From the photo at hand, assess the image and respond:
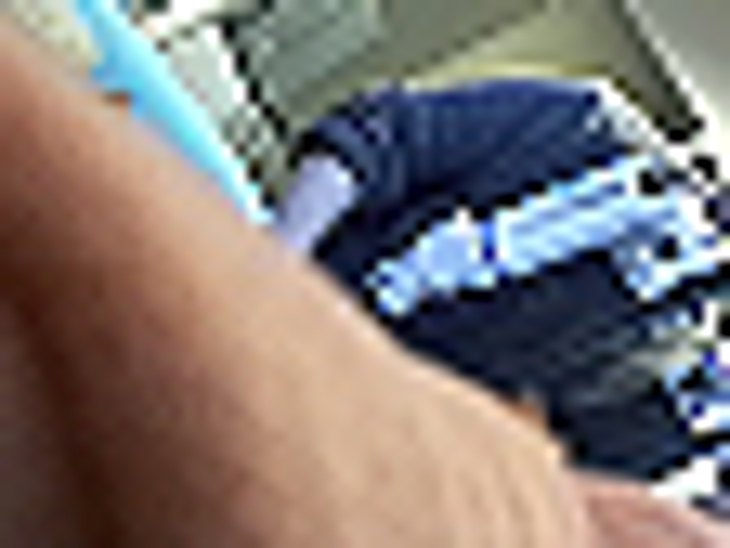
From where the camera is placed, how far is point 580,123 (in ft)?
3.796

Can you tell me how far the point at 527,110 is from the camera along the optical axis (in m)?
1.168

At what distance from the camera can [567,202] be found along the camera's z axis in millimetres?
1013

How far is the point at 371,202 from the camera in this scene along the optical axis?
1.175 meters

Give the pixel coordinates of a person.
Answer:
(606, 254)

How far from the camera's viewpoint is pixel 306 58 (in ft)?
15.392
